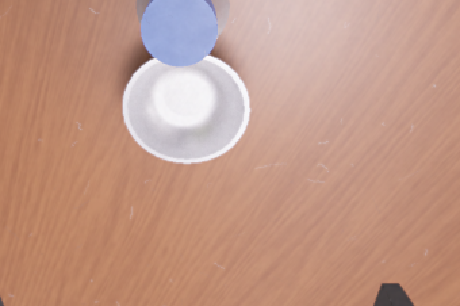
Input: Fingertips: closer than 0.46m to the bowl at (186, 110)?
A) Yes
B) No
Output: A
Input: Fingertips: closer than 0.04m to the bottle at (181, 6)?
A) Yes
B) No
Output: B
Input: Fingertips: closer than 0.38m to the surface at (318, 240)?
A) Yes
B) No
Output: A
